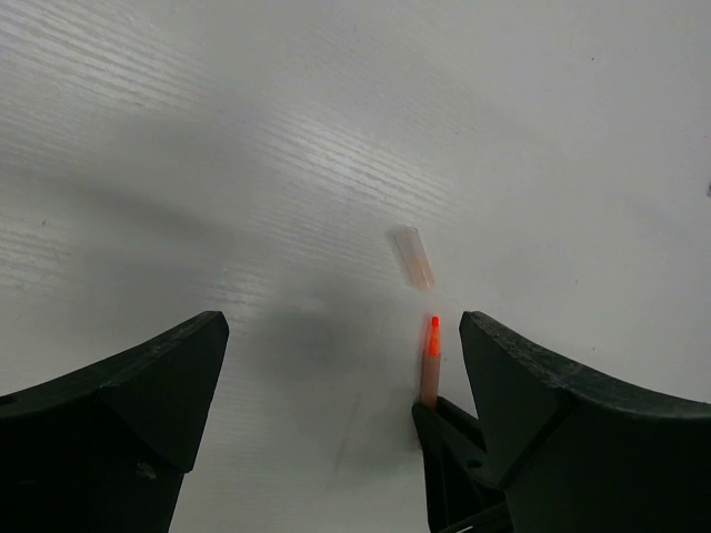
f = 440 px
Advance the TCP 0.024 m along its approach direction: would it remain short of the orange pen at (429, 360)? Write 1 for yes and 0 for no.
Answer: 1
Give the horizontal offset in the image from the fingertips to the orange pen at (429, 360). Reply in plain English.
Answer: Best guess: 0.053 m right.
